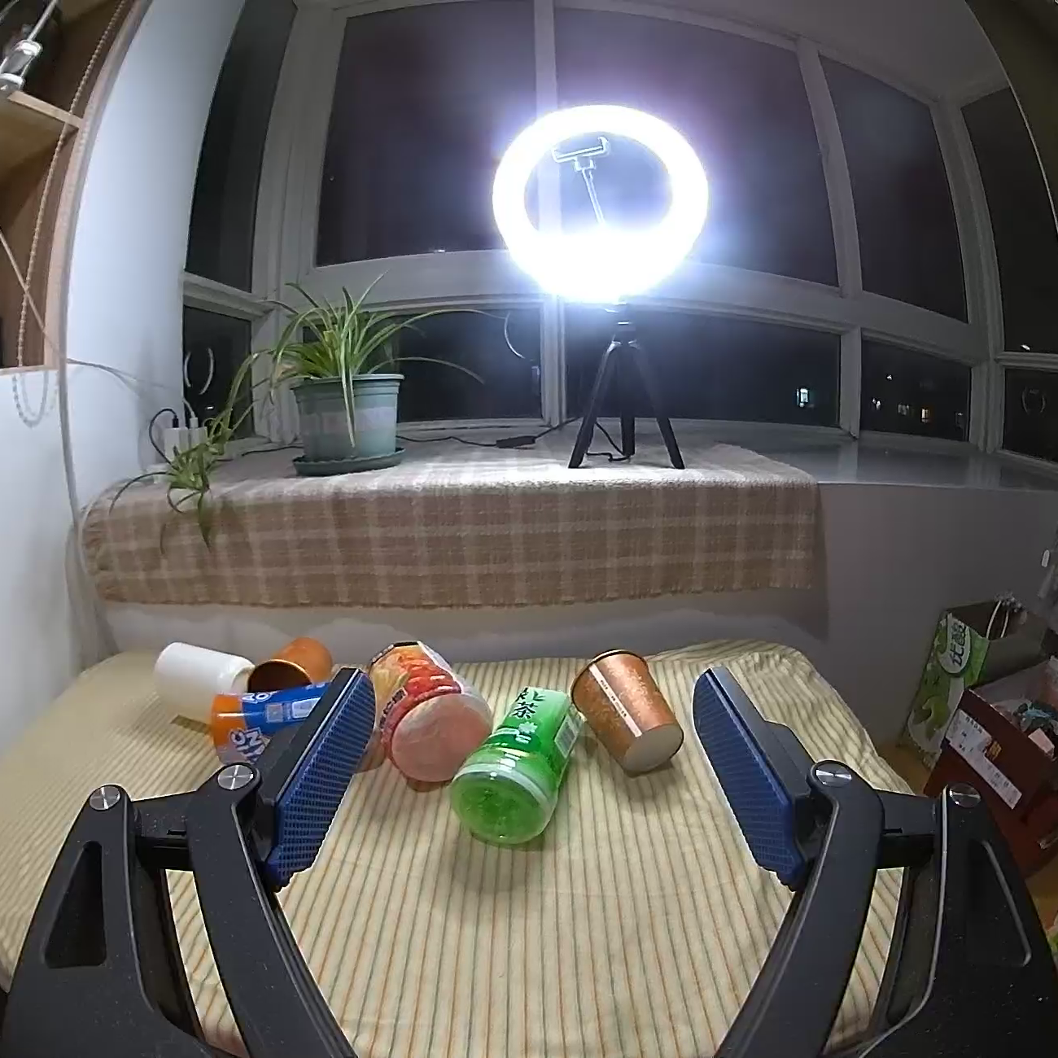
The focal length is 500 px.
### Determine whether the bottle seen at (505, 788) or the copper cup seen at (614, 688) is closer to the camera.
the bottle

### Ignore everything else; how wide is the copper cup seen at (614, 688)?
5.7 centimeters

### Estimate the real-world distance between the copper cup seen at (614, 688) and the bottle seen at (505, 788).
12.8 centimeters

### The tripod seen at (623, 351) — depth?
53.6 centimeters

